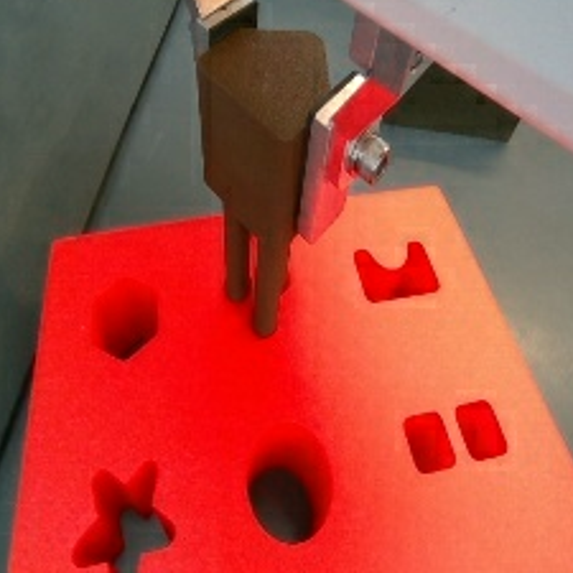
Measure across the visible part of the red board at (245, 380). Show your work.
Actual size ≈ 23.0 cm
Edges: (36, 380), (533, 380)
Size in pixels = 533 − 36 = 497 px
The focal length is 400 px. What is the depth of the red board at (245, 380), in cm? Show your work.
Depth = focal length × actual size / size in pixels = 400 × 23.0 / 497 = 18.5 cm
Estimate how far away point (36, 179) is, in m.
0.258
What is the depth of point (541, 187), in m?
0.320
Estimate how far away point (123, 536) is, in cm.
17.8
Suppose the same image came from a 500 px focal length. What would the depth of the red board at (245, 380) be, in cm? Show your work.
Depth = focal length × actual size / size in pixels = 500 × 23.0 / 497 = 23.1 cm
